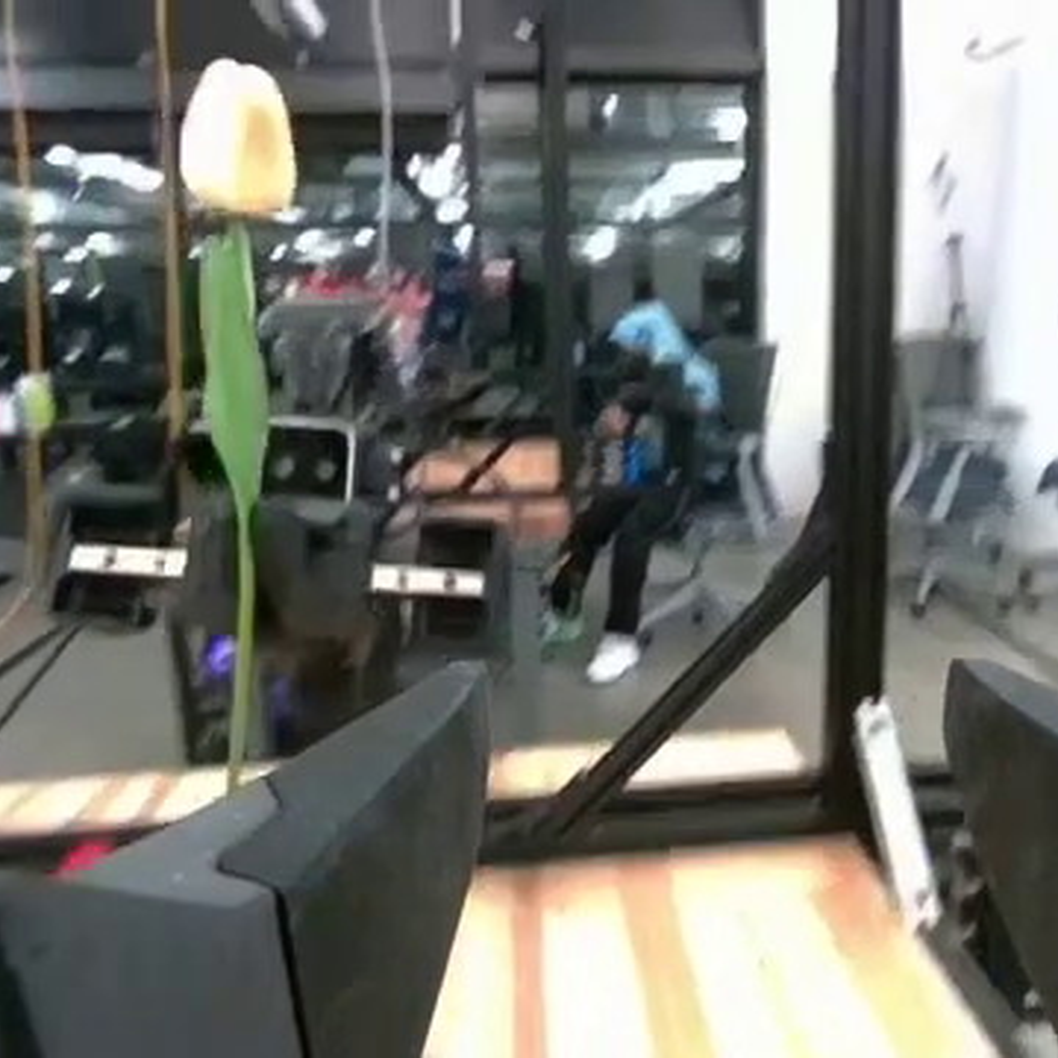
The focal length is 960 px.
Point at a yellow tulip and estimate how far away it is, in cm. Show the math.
Location: (233, 136)
Edges: (238, 63), (238, 213)
Size in the image = 213 - 63 = 150 px
Actual size ≈ 4.6 cm
Depth = focal length * actual size / size in the image = 960 * 4.6 / 150 = 29.4 cm
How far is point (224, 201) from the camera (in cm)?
29.6
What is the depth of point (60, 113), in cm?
411.7
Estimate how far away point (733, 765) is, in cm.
80.0
